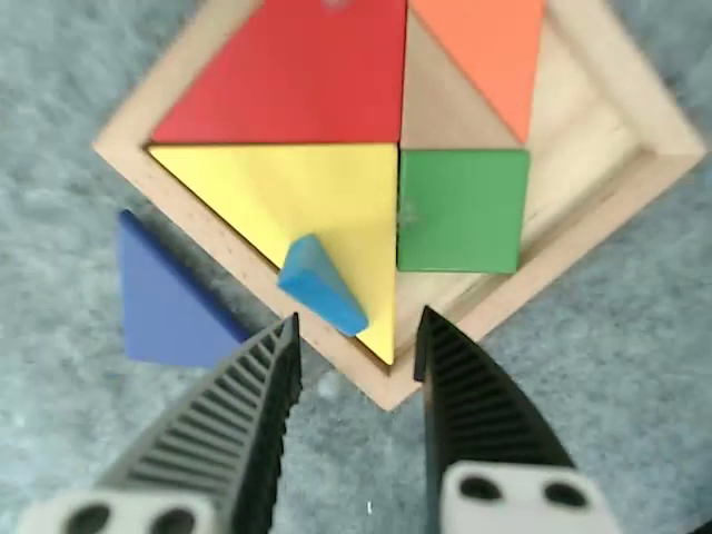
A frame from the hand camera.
Prompt: how far the red triangle at column 300, row 72 from the small light-blue triangle at column 320, row 284
Roughly is fine. Reply in plain English.
Response: The vector from the red triangle at column 300, row 72 to the small light-blue triangle at column 320, row 284 has a length of 6cm.

Prompt: What depth would a depth sensor at the camera report for the orange triangle at column 484, row 45? Roughly is fine. Reply in plain English.
Response: Along the camera's viewing axis, the orange triangle at column 484, row 45 is 13cm out.

Prompt: How far into the scene is the dark blue triangle at column 161, row 300, counting from the camera? Roughly is fine. Reply in plain English.
Response: The dark blue triangle at column 161, row 300 lies at roughly 15cm from the camera.

